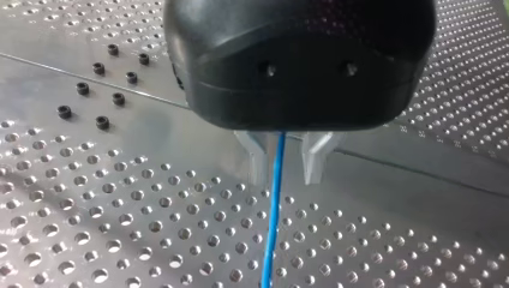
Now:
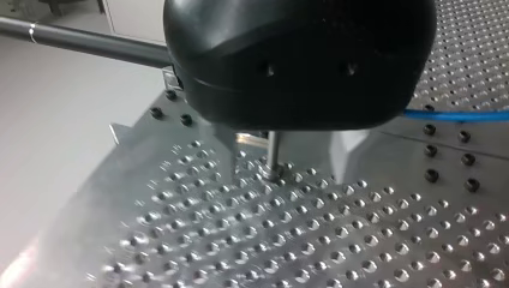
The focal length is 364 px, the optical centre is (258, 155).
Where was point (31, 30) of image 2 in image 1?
out of view
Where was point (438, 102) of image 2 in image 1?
[133, 44]
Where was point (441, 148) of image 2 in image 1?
[98, 88]
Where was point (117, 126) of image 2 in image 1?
out of view
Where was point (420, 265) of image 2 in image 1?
out of view
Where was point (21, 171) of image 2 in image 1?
out of view
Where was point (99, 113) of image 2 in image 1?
out of view
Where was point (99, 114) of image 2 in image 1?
out of view
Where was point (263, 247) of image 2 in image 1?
out of view
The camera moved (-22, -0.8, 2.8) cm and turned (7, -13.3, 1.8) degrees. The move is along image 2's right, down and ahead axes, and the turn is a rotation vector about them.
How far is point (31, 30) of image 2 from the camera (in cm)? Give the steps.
Same point in image 1: out of view, so can't triangulate
Estimated depth ≈ 50.7 cm
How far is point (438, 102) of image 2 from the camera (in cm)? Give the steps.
Same point in image 1: (133, 44)
Lens distortion: small
Corrected for the turn = (133, 44) rotated by (-7, 13.3, -1.8) degrees = (222, 98)
Disparity in x = 222 - 438 = -216 px
Pixels from centre = 222 - 258 = -36 px
Depth = (focal length × move right - pixels from centre × move ahead) / disparity = (364 × (-22) - (-36) × 2.8) / (-216) = (-8008 - (-100.8)) / (-216) = -7907.2 / (-216) = 36.6 cm
